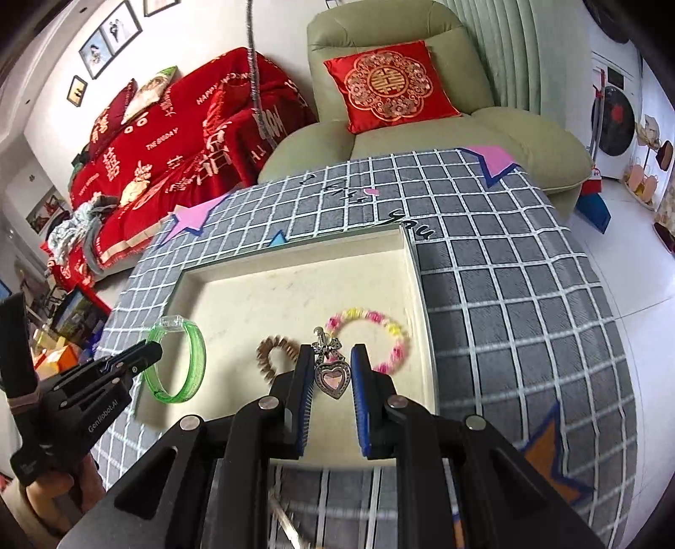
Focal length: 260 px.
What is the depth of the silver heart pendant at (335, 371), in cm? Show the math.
True span ≈ 1.9 cm
Edge pixels: (322, 391), (343, 360)
Span in pixels = √((343 − 322)² + (391 − 360)²) = 37 px
Distance = focal length × true span / span in pixels = 260 × 1.9 / 37 = 13.4 cm
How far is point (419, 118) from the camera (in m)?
0.70
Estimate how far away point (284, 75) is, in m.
1.06
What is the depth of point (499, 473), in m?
0.04
